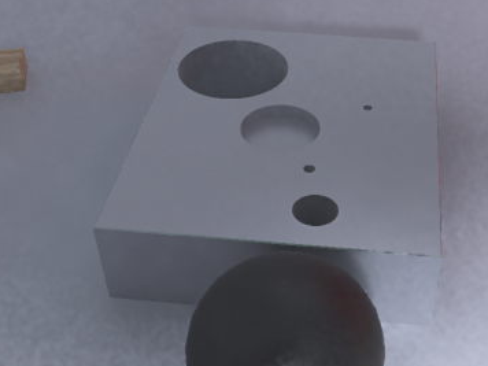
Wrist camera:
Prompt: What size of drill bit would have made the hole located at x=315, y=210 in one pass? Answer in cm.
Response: 2 cm.

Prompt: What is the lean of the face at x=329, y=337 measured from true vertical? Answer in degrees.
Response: 53°.

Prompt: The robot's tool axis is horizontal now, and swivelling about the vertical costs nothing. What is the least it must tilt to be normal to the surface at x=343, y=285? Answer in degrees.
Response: 53°.

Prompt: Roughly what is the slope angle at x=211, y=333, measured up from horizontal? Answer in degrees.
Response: 50°.

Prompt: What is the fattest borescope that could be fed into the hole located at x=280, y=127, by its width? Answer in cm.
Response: 4 cm.

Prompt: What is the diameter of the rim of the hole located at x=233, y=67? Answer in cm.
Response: 5 cm.

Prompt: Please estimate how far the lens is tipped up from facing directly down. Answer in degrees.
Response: 50°.

